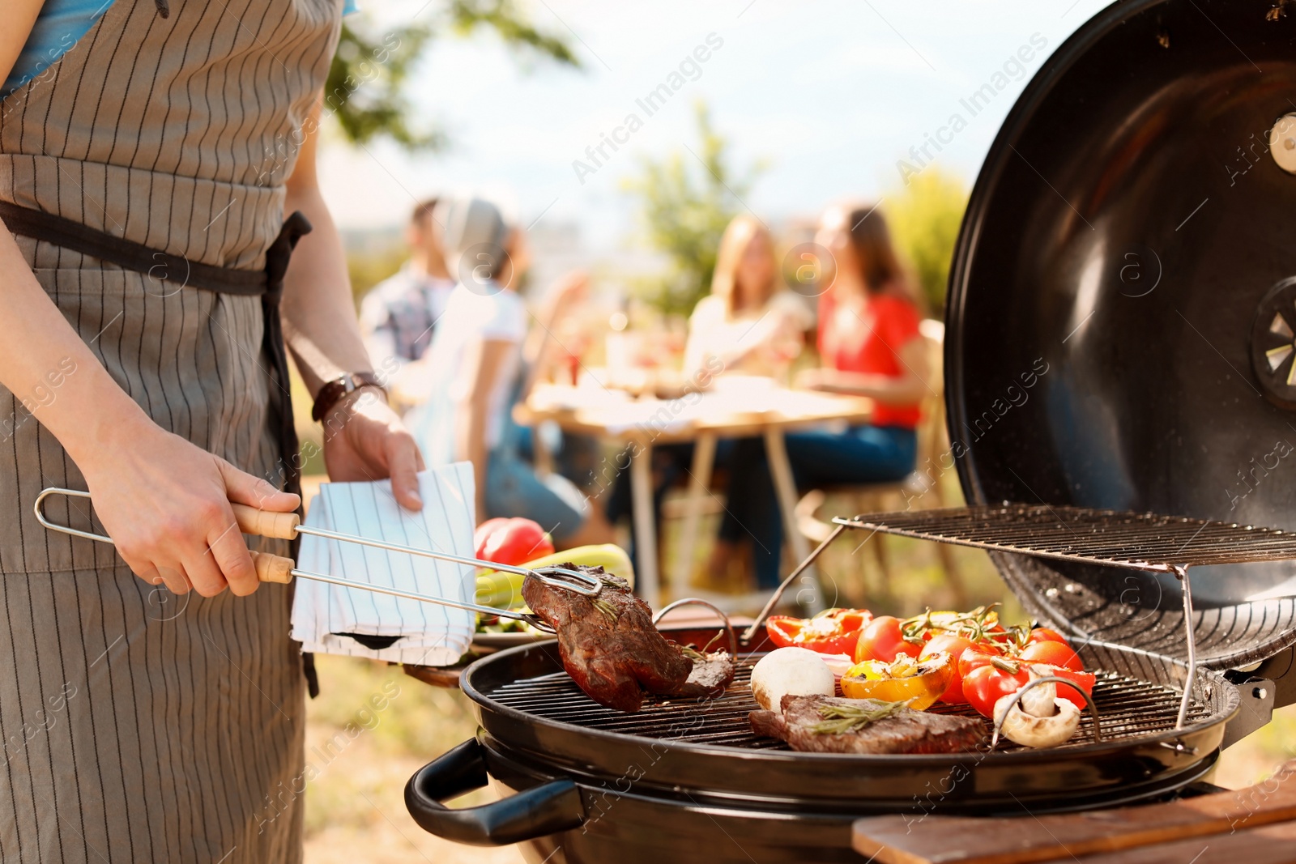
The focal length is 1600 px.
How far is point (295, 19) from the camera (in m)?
1.14
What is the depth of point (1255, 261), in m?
1.18
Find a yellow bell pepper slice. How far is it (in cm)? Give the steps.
Pixel: (900, 680)
Endpoints: (841, 684), (952, 675)
Size in the image = sqrt((952 - 841)^2 + (684 - 675)^2) = 111 px
True size ≈ 7.8 cm
Distance = focal length * true size / size in the image = 1600 * 7.8 / 111 = 112.4 cm
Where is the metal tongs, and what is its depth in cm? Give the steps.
Pixel: (287, 565)
Endpoints: (34, 507), (598, 592)
Size in the image = sqrt((598 - 34)^2 + (592 - 507)^2) = 570 px
True size ≈ 36.4 cm
Distance = focal length * true size / size in the image = 1600 * 36.4 / 570 = 102.2 cm
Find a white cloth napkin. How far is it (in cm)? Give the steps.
Pixel: (389, 569)
Endpoints: (337, 652), (459, 462)
Size in the image = sqrt((459 - 337)^2 + (652 - 462)^2) = 226 px
True size ≈ 16.5 cm
Distance = focal length * true size / size in the image = 1600 * 16.5 / 226 = 116.8 cm
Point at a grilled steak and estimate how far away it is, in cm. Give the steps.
Pixel: (867, 734)
Endpoints: (748, 717), (984, 734)
Size in the image = sqrt((984 - 748)^2 + (734 - 717)^2) = 237 px
True size ≈ 14.7 cm
Distance = focal length * true size / size in the image = 1600 * 14.7 / 237 = 99.2 cm
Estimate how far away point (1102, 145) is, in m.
1.26
